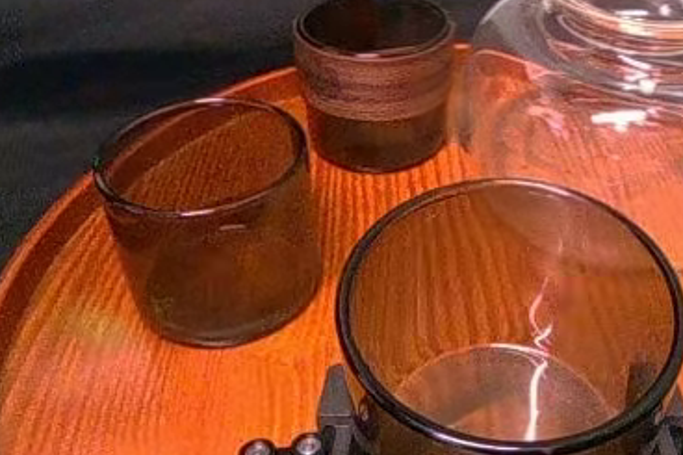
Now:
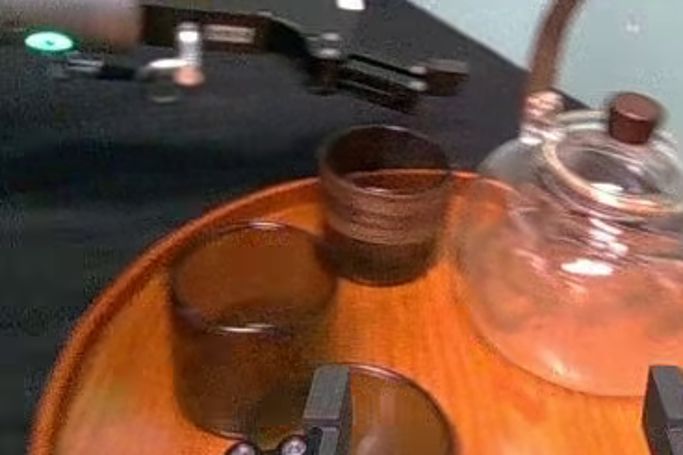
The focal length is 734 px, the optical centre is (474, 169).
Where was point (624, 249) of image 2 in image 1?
[660, 93]
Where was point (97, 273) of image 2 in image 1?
[65, 184]
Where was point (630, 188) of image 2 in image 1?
[660, 13]
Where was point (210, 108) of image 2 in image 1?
[192, 9]
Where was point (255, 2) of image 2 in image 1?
out of view
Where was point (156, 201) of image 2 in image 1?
[135, 106]
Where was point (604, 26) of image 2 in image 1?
out of view
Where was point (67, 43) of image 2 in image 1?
out of view
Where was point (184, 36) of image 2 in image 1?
out of view
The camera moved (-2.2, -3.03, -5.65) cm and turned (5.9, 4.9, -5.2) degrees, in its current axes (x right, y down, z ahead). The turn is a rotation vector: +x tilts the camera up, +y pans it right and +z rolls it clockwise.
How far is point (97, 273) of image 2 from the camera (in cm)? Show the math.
Match in image 1: (65, 184)
Lens distortion: small
Without the rotation = (65, 184) rotated by (-5.9, -4.9, 5.2) degrees = (-27, 220)
Parallax in x = -27 - 97 = -124 px
Pixels from centre = -27 - 474 = -501 px
Depth = (focal length · move right - pixels from centre · move ahead) / parallax = (734 · (-2.2) - (-501) · (-5.65)) / (-124) = (-1614.8 - 2830.65) / (-124) = -4445.45 / (-124) = 35.9 cm
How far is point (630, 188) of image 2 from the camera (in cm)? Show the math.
Match in image 1: (660, 13)
Lens distortion: small
Without the rotation = (660, 13) rotated by (-5.9, -4.9, 5.2) degrees = (602, 107)
Parallax in y = 107 - 188 = -81 px
Pixels from centre = 107 - 169 = -62 px
Depth = (focal length · move down - pixels from centre · move ahead) / parallax = (734 · (-3.03) - (-62) · (-5.65)) / (-81) = (-2224.02 - 350.3) / (-81) = -2574.32 / (-81) = 31.8 cm
